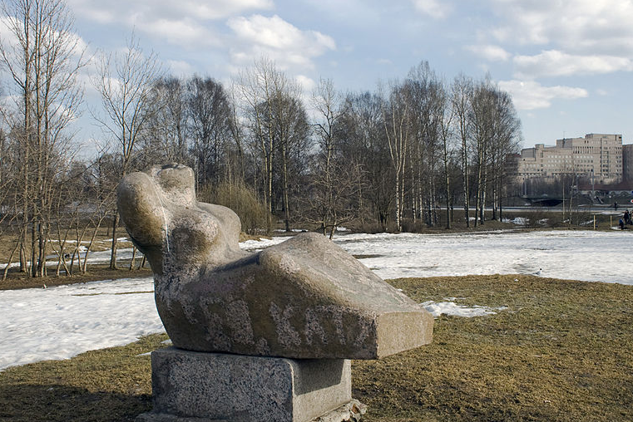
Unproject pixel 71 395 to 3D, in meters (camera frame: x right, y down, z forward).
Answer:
(-2.16, 1.63, 5.48)

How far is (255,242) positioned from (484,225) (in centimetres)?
2305

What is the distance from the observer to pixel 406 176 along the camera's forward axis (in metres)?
41.7

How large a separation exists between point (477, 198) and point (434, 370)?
40764 mm

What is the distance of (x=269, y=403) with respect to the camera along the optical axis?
13.7 feet

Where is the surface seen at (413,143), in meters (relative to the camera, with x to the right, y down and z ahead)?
(6.67, -4.65, 41.96)

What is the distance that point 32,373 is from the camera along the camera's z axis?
6.43 m

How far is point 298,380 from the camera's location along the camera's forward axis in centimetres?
412

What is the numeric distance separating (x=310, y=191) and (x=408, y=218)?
28.8 ft

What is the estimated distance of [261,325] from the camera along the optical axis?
4135 millimetres

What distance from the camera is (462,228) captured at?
4233 centimetres

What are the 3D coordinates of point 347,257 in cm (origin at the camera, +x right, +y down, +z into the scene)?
(24, 36, 476)

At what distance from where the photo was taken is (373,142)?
46.2 meters

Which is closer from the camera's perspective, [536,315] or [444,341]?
[444,341]

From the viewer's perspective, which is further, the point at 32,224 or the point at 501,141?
the point at 501,141

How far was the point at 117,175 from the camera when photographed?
1965 cm

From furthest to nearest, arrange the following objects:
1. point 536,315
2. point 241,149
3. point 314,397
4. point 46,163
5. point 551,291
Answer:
1. point 241,149
2. point 46,163
3. point 551,291
4. point 536,315
5. point 314,397

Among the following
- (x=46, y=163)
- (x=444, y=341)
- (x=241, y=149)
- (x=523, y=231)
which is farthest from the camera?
(x=241, y=149)

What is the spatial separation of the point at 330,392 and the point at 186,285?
1.31 m

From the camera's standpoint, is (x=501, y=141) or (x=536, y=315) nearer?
(x=536, y=315)

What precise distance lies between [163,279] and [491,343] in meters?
4.49

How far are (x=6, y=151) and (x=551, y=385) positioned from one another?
1500 centimetres

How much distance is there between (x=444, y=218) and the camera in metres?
55.2
